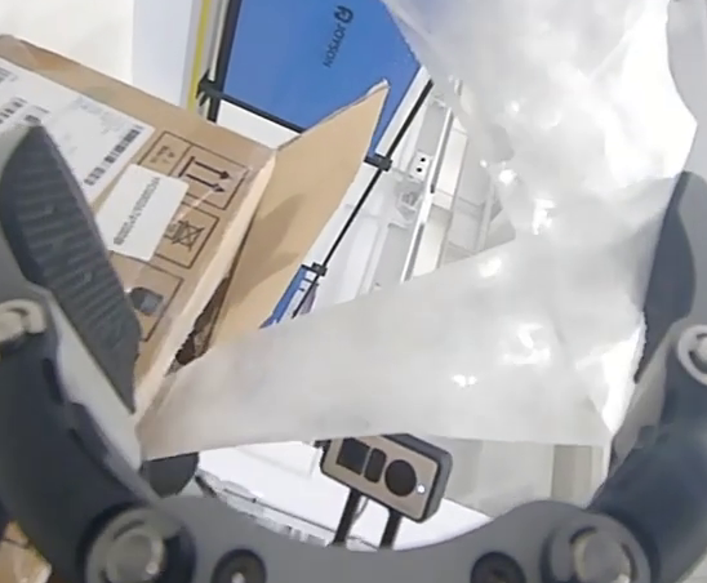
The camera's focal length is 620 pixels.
**Question:** Between pixel [128, 112] and pixel [23, 212], which is further from where the shot was taken?
**Answer:** pixel [128, 112]

**Question:** So is pixel [586, 128] further from the camera than 50mm, would you say?
**Answer:** yes

**Question:** Which would the camera see as farther away: pixel [74, 136] or pixel [34, 239]?
**Answer:** pixel [74, 136]

**Question:** Compare pixel [368, 170] with pixel [701, 294]: which one is closer to the camera?
**Answer:** pixel [701, 294]

